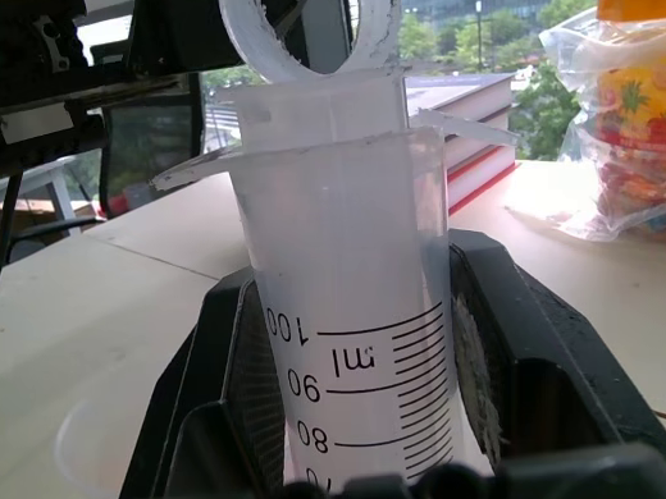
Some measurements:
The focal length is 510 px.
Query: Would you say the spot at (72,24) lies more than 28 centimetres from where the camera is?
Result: No.
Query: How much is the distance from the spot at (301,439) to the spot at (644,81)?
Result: It comes to 38.0 centimetres.
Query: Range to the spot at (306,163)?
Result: The camera is 7.1 centimetres from the spot at (306,163).
